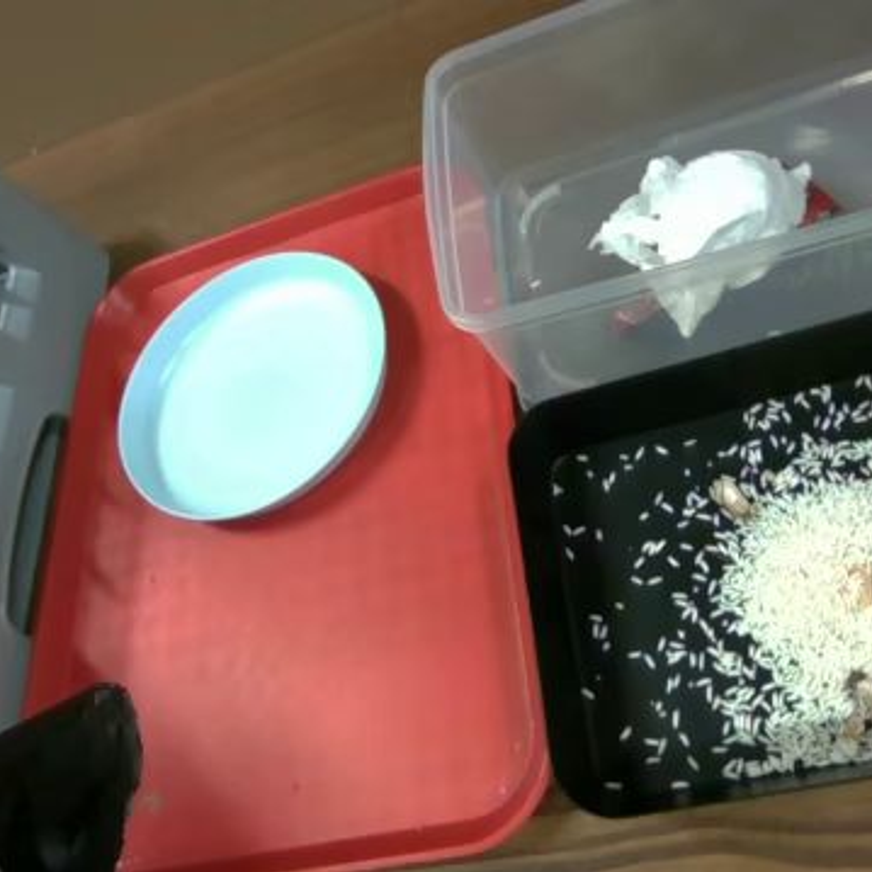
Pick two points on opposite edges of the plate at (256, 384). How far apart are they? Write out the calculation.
Physical size: about 18.2 cm
Edge pixels: (145, 497), (363, 279)
Apparent size = sqrt((363 - 145)^2 + (497 - 279)^2) = 308 px
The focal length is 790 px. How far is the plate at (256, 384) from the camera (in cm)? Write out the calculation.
Depth = focal length * physical size / apparent size = 790 * 18.2 / 308 = 46.7 cm
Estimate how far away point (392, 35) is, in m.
0.622
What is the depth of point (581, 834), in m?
0.328
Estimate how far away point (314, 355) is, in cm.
49.0
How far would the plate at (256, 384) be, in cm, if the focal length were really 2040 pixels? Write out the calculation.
Depth = focal length * physical size / apparent size = 2040 * 18.2 / 308 = 120.5 cm
